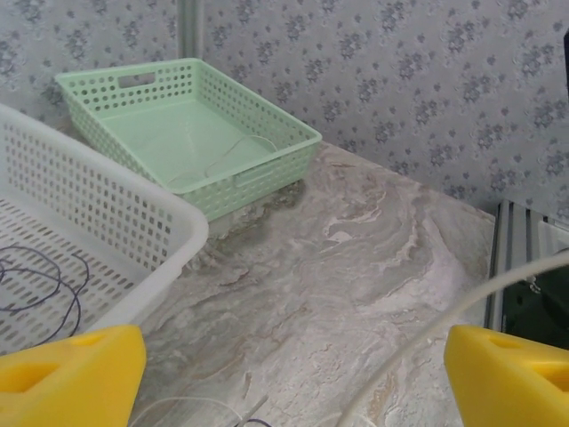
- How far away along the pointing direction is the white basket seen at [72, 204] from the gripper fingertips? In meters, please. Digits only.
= 0.283
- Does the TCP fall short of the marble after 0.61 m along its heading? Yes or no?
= No
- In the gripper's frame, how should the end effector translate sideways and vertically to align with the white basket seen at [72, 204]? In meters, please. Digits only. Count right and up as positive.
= (-0.247, -0.085)
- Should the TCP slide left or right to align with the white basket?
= left
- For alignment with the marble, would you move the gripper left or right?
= right
